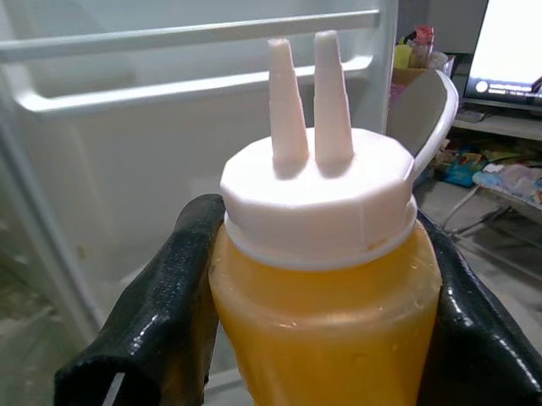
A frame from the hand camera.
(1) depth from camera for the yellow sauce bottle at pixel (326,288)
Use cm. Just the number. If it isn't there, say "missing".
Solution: 5.7
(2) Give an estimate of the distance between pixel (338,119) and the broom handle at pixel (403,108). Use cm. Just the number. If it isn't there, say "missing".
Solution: missing
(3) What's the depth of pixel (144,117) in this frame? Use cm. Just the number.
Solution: 34.0
